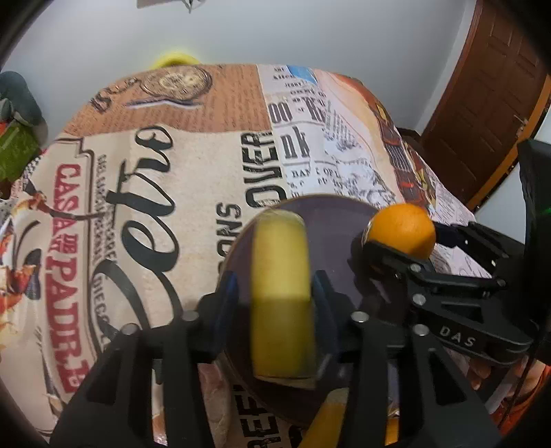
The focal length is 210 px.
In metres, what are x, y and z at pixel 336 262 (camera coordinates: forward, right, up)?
(0.165, 0.049, -0.033)

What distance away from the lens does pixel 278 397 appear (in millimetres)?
90

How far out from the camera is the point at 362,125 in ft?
0.93

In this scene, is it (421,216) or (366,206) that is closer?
(421,216)

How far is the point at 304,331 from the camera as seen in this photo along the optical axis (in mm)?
94

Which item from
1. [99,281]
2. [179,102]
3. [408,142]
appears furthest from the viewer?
[408,142]

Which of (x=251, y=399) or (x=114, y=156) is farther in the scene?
(x=114, y=156)

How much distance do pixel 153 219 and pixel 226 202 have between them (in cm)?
7.0

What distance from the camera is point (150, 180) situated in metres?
0.18

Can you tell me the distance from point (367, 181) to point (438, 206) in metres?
0.13

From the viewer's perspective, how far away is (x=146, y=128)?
213mm

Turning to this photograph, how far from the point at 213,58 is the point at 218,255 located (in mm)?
1100

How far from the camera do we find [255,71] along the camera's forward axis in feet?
1.14

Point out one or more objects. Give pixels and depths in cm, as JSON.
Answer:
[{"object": "dark plate", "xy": [330, 223], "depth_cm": 18.3}]

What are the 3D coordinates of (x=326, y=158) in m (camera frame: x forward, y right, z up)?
(0.245, 0.062, 0.077)

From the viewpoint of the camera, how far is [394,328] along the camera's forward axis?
67 mm

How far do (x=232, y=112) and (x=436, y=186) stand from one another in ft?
1.13

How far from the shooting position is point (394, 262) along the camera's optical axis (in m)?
0.12
